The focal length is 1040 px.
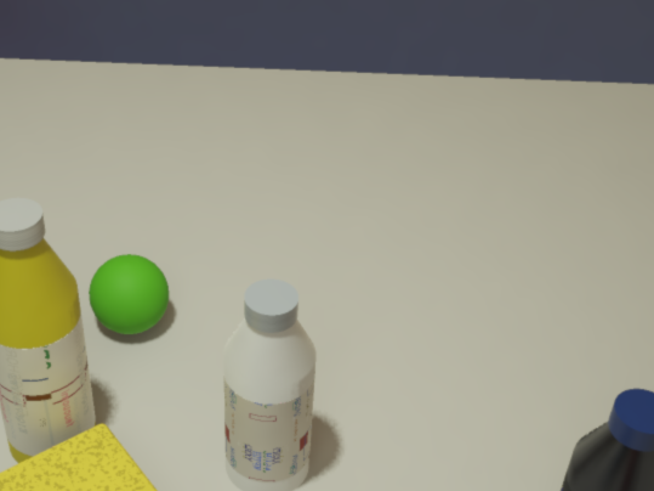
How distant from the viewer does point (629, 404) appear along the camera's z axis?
521mm

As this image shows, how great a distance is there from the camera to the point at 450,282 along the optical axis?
805 millimetres

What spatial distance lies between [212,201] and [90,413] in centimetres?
27.7

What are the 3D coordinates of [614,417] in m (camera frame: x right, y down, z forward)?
(0.142, 0.085, 0.518)

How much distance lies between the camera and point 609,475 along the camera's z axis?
525 millimetres

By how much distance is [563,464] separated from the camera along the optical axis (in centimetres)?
67.0

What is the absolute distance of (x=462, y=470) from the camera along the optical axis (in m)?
0.66

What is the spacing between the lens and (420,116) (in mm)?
994

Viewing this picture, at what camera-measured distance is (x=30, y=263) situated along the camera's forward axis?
1.816 ft

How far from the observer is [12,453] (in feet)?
2.11

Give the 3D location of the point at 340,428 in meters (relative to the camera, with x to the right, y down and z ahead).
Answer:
(0.009, 0.121, 0.682)

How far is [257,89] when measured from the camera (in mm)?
1019

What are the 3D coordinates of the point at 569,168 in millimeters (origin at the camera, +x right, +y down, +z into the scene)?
(216, -69, 937)
